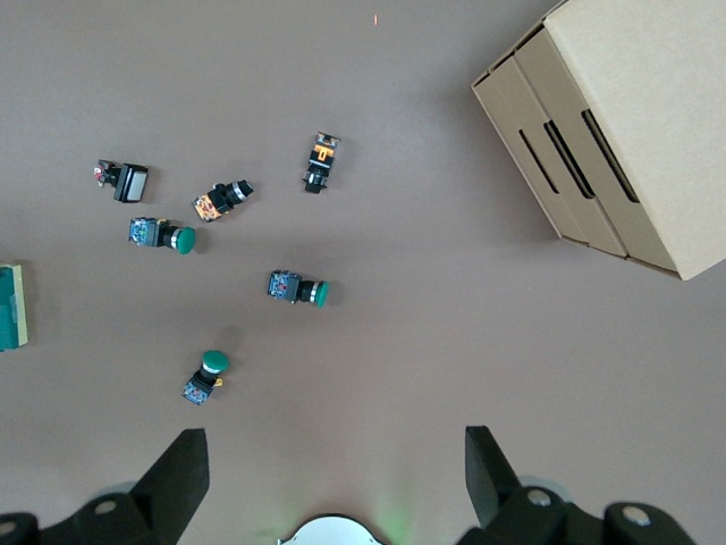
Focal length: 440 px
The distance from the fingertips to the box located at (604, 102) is thirty-two centimetres.
